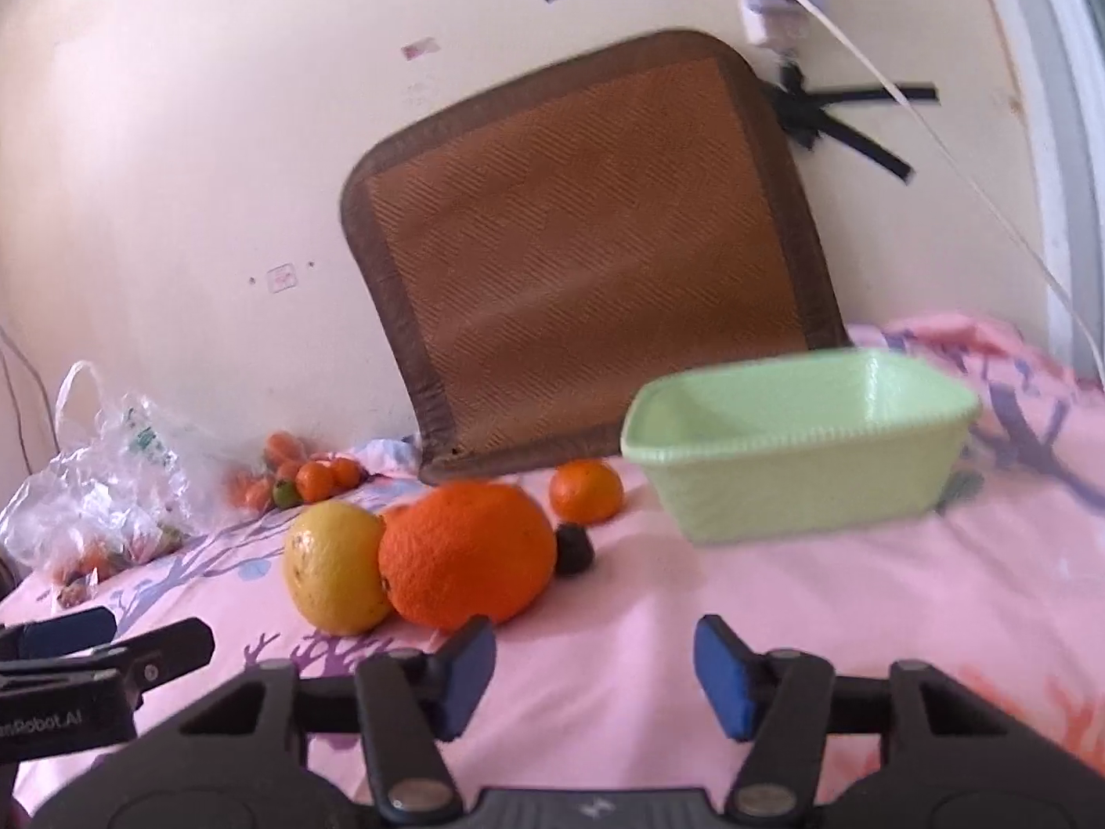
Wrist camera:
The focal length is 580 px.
is a 0.03 m opening between the fingers too small for the small orange at (585, 490)?
1. No 2. Yes
2.
For the yellow fruit at (332, 575), the stationary target, which direction must the light green basket at (820, 441) be moved horizontally in the image?
1. left 2. right
1.
Moving the yellow fruit at (332, 575) toward the small orange at (585, 490): is that a move to the left or to the right in this view?
1. right 2. left
1.
